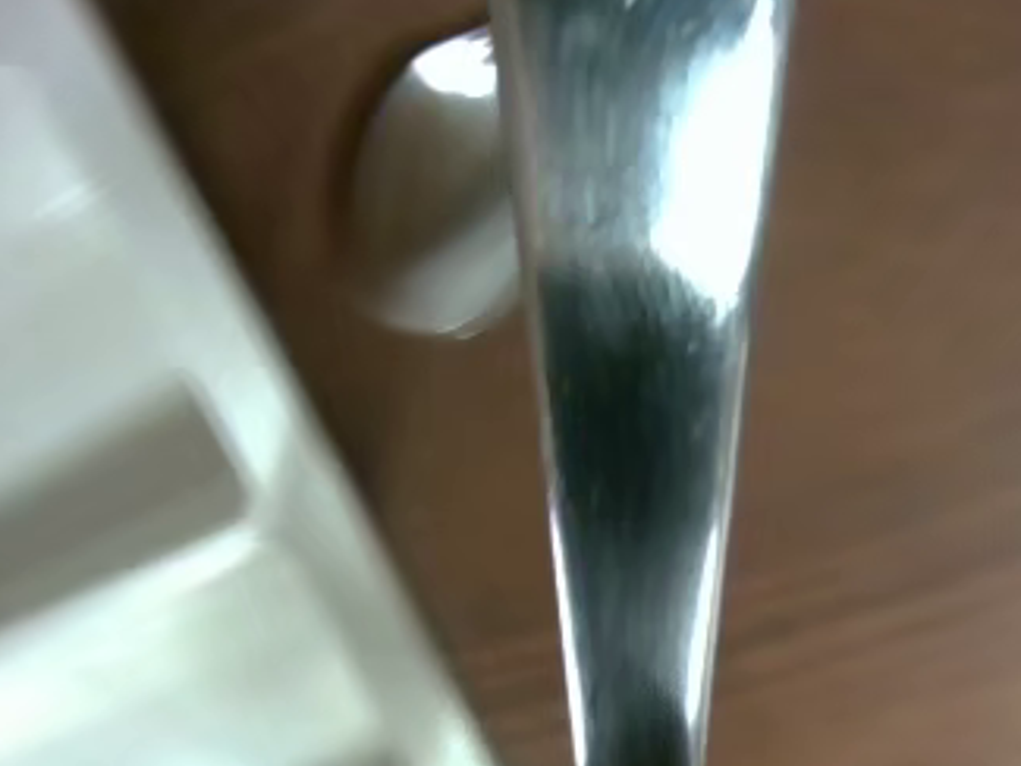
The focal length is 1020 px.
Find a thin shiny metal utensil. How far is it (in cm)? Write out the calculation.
Location: (431, 246)
Edges: (407, 66), (439, 334)
Size in pixels = sqrt((439 - 407)**2 + (334 - 66)**2) = 270 px
Real size ~ 5.9 cm
Depth = focal length * real size / size in pixels = 1020 * 5.9 / 270 = 22.3 cm
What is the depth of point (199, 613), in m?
0.27
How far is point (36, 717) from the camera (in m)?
0.29
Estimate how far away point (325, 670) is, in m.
0.27
